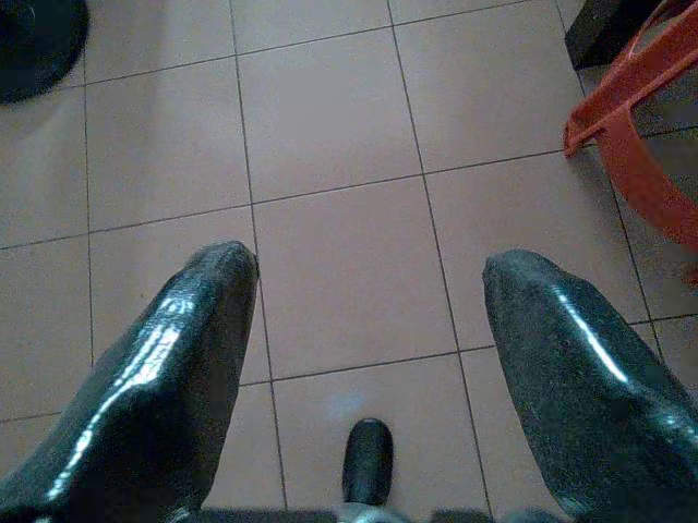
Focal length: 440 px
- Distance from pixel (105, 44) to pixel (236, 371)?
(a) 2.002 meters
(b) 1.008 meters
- b
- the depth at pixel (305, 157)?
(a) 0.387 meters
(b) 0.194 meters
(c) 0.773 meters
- c
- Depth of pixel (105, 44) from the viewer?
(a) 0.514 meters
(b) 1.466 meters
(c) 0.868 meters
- c
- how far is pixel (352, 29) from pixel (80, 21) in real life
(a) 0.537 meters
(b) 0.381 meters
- a
